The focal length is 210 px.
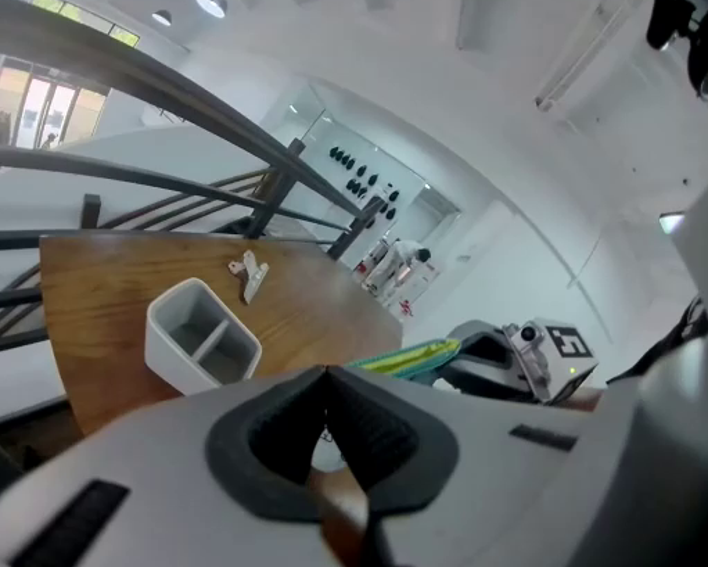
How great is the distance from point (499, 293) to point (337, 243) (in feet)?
6.06

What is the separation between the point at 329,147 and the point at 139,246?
481.5 centimetres

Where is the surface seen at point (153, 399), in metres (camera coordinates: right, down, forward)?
(-0.212, 0.136, 0.151)

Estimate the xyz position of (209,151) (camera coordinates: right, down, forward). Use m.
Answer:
(-1.416, -1.319, 1.534)

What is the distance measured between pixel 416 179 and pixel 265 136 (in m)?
4.00

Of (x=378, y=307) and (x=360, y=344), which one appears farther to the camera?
(x=378, y=307)

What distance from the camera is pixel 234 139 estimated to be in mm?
414

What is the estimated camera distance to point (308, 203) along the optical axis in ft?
13.98

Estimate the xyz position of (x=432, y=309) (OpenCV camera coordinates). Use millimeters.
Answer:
(876, 297, 2289)

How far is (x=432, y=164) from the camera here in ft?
11.44

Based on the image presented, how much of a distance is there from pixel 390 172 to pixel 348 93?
1986mm

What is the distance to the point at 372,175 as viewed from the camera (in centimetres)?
397.8

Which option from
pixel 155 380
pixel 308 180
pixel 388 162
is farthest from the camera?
pixel 388 162

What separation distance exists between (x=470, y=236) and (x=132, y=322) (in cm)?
390.1

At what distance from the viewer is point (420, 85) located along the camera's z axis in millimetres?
1816

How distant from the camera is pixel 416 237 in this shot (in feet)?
17.65

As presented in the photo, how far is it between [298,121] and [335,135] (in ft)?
2.91

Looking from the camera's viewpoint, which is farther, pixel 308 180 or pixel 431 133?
pixel 431 133

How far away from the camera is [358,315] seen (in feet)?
2.34

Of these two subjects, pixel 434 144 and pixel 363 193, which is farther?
pixel 363 193

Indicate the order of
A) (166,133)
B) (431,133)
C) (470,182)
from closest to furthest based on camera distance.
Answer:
(166,133) → (431,133) → (470,182)

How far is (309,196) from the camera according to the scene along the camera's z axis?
13.866ft

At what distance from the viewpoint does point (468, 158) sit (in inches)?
74.60
